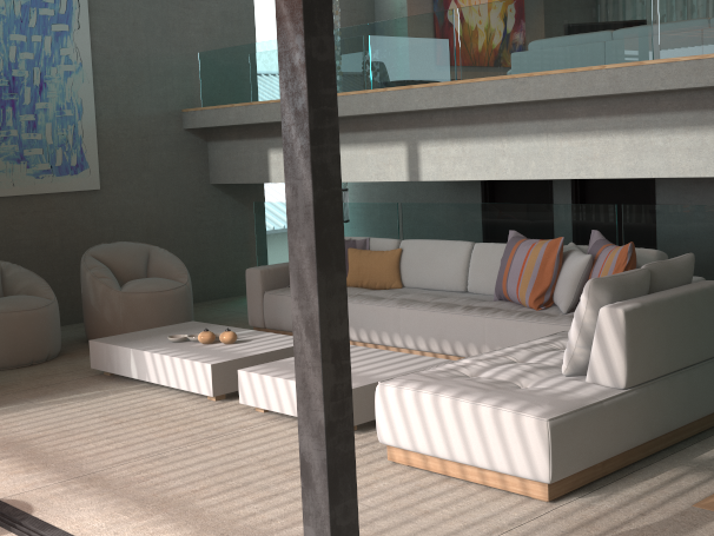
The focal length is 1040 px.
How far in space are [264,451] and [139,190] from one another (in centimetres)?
529

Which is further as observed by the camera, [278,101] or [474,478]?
[278,101]

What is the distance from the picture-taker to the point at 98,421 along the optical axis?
607cm

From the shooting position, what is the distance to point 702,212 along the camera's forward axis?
7.41 m

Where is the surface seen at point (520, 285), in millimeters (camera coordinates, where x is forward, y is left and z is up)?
(6904, -1072, -114)

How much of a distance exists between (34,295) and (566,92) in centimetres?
433

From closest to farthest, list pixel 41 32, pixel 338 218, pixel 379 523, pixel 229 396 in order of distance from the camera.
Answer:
pixel 338 218, pixel 379 523, pixel 229 396, pixel 41 32

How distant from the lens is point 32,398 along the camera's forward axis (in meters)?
6.71

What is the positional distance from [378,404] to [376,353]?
1417mm

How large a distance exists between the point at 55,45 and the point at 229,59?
1.67 m

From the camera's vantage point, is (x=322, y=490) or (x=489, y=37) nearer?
(x=322, y=490)

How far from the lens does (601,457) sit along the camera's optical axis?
4580 mm

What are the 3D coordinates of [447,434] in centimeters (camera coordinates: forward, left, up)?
(469, -40, -74)

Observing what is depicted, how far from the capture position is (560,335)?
5911 mm

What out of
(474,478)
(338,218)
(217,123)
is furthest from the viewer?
(217,123)

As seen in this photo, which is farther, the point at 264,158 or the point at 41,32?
the point at 264,158

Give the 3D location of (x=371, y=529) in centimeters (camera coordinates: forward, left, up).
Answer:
(420, -6, -104)

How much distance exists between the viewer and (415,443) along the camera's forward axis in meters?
4.84

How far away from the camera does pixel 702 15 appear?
660 centimetres

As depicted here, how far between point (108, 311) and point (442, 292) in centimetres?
270

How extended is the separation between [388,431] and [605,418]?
1.01 m

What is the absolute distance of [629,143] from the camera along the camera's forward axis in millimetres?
7180

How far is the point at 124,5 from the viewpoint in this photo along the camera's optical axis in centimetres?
981
